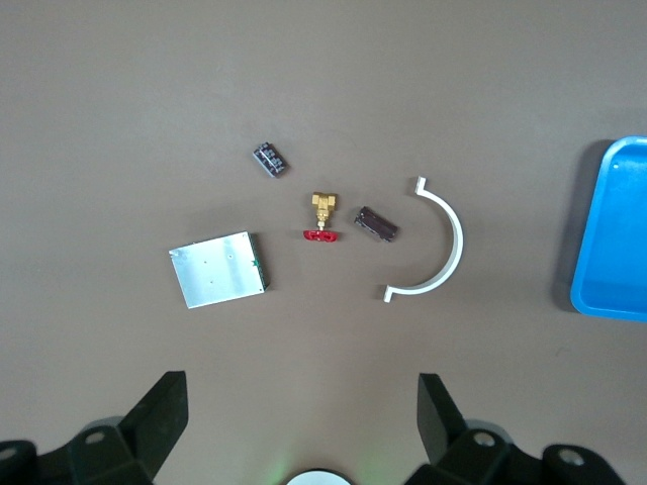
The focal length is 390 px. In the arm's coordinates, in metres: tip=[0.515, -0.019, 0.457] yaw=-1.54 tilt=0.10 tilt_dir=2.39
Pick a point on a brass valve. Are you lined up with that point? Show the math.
Brass valve: pixel (321, 201)
Going straight down, the gripper lands at: (341, 238)
Offset right in the image ~ -0.028 m
Offset up in the image ~ 0.060 m
Image right, in the arm's axes = (cos(yaw), sin(yaw)) = (cos(-1.54), sin(-1.54)) = (0.031, -1.000)
Image up, in the arm's axes = (-sin(yaw), cos(yaw)) = (1.000, 0.031)
Move = offset right * image right + offset up * image up = -0.028 * (0.031, -1.000) + 0.060 * (1.000, 0.031) = (0.059, 0.030) m
Goal = tip + move = (0.515, -0.019) + (0.059, 0.030) = (0.574, 0.011) m
Length of the move = sqrt(0.059**2 + 0.030**2) = 0.066 m
Lined up (within 0.02 m)? 0.066 >= 0.02, so no
